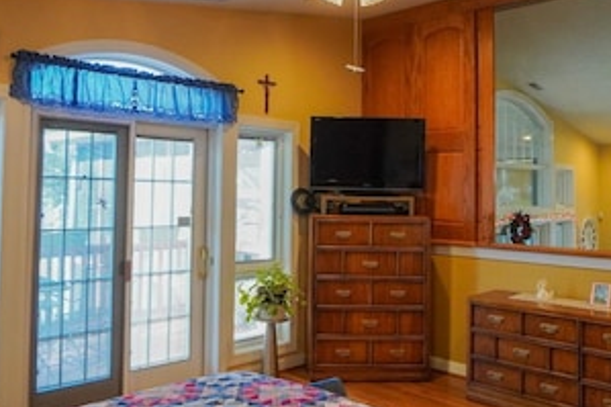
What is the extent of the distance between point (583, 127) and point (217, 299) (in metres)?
5.21

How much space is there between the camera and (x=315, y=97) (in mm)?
5002

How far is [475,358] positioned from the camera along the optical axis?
4322 millimetres

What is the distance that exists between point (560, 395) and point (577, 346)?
334mm

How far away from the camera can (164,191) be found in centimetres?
434

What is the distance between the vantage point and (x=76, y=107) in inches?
146

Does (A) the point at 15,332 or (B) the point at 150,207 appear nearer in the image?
(A) the point at 15,332

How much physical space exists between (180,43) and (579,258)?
10.2 feet

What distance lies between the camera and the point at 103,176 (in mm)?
4024

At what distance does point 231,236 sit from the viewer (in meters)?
4.53

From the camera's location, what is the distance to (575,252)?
14.0 ft

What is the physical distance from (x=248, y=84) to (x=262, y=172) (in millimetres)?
720

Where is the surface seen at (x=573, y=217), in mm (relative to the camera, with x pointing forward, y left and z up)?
(7036, -2993, -140)

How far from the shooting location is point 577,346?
3845 millimetres

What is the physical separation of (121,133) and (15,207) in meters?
0.85

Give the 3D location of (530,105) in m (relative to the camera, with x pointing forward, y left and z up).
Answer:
(6.65, -2.41, 1.07)

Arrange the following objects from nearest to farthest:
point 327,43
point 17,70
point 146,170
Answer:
point 17,70 → point 146,170 → point 327,43

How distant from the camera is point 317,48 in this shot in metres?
4.99

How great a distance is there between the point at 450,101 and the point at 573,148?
338 centimetres

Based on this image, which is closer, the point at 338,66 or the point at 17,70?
the point at 17,70

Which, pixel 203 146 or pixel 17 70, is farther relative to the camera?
pixel 203 146

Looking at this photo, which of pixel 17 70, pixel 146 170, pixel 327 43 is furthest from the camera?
pixel 327 43

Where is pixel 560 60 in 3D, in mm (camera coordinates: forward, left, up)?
(5819, -2404, 1365)
